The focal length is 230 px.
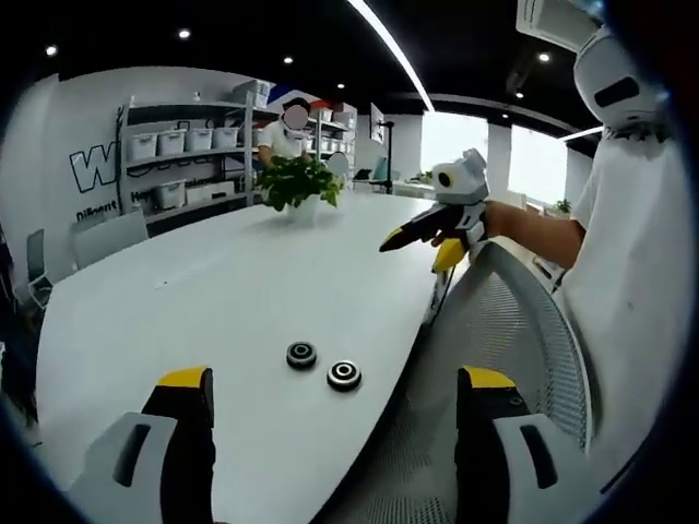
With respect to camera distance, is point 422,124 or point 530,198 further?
point 422,124

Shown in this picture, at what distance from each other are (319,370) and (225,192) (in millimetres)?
2663

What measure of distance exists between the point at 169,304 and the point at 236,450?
37.6 cm

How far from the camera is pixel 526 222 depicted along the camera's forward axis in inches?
11.25

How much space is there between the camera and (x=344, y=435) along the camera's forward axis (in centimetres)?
21.0

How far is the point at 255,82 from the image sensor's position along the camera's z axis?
2008 millimetres

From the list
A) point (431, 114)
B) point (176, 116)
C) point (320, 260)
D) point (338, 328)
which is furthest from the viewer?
point (431, 114)

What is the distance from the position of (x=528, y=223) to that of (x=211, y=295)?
2.081 ft

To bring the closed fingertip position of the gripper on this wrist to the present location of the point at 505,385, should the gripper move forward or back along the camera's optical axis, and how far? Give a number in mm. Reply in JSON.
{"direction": "back", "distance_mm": 39}

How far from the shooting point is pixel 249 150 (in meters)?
2.236

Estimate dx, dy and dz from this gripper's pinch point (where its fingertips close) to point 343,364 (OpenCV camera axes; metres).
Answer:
(-0.005, 0.073, 0.175)

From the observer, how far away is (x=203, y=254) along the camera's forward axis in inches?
25.95

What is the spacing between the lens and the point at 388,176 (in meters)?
2.118

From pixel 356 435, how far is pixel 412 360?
163 mm

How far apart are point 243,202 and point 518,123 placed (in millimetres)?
5913

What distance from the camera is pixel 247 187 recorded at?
2.449 meters

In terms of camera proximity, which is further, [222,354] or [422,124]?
[422,124]

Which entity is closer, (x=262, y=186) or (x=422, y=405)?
(x=422, y=405)

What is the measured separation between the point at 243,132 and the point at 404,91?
13.133 ft

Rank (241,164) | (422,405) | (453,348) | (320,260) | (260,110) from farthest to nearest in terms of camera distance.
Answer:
(241,164)
(260,110)
(320,260)
(453,348)
(422,405)

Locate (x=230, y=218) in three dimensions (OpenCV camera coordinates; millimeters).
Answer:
(-596, -247, 1094)

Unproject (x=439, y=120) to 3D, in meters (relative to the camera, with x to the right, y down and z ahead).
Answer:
(2.295, -3.522, 4.456)

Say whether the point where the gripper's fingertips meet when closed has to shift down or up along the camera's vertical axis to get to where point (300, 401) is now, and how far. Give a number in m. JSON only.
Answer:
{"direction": "down", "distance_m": 0.110}

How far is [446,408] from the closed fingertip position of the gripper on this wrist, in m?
0.171

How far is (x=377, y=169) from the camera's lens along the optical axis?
210.2 centimetres

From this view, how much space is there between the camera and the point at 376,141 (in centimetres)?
196.8

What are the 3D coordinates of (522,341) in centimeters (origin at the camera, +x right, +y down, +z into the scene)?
(17.5, 7.4, 16.9)
